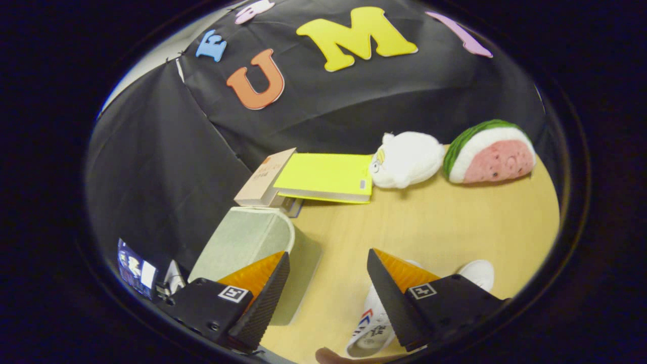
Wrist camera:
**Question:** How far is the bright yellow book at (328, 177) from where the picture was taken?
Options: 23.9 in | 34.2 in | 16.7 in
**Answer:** 16.7 in

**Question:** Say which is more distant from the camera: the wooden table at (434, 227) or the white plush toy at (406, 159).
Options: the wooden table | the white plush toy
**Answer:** the white plush toy

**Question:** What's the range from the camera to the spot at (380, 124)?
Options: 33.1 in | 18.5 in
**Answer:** 18.5 in

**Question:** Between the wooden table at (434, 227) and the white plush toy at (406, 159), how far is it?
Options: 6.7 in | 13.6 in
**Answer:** 6.7 in

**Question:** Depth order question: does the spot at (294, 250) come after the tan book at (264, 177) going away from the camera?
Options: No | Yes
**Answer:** No

